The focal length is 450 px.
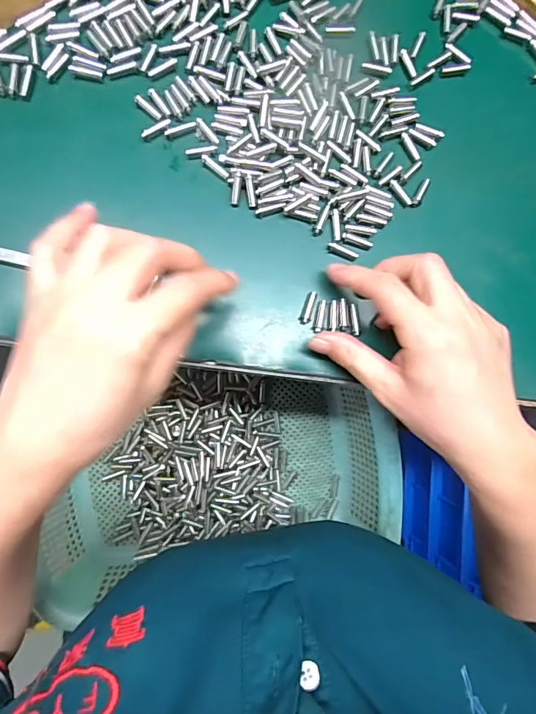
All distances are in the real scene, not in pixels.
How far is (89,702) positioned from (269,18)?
0.404m

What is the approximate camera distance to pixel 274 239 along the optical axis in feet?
0.991

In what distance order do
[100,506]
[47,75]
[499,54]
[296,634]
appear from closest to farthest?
[296,634] → [47,75] → [499,54] → [100,506]

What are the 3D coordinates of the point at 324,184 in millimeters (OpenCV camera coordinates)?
(38, -116, 300)

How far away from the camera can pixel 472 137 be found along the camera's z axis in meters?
0.321

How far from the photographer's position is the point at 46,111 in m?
0.290

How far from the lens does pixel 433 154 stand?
0.314 metres

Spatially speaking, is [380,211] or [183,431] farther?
[183,431]

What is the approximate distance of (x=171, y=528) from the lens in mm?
408

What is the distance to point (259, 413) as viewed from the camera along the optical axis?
1.375 feet

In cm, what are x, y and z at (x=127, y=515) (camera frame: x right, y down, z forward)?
(-13.1, 14.7, 41.5)

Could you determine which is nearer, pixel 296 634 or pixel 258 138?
pixel 296 634

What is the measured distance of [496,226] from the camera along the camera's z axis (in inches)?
12.37

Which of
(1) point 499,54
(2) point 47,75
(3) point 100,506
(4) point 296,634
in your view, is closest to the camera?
(4) point 296,634

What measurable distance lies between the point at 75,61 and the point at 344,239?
8.21 inches

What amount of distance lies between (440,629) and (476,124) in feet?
1.065

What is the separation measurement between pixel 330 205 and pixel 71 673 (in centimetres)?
29.3

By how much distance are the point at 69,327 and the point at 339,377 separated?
0.558 ft

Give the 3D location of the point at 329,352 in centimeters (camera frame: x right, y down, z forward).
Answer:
(3.8, -0.3, 27.6)

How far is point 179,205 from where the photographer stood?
29.6cm

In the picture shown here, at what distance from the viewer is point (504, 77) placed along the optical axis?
32.9 centimetres

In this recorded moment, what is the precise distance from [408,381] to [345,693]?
0.494 feet
